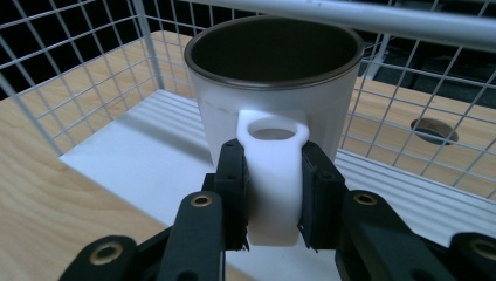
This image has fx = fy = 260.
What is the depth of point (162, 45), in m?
0.503
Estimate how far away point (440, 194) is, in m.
0.223
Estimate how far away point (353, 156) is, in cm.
25.8
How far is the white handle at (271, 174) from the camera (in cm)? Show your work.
Physical size ≈ 4.8 cm
Endpoints: (269, 245), (273, 113)
Apparent size = sqrt((273 - 269)^2 + (245 - 113)^2) = 132 px
Distance from the camera = focal length * physical size / apparent size = 260 * 4.8 / 132 = 9.5 cm
